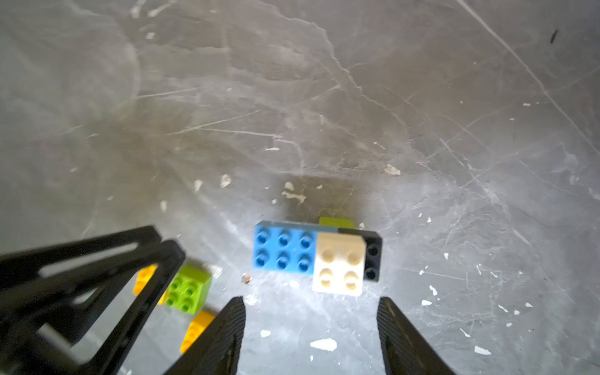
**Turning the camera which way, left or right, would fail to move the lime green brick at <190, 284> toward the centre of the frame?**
right

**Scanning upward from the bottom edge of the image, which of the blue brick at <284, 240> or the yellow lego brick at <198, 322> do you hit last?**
the blue brick

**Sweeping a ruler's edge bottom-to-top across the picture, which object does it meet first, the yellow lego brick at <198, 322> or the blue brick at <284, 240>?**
the yellow lego brick

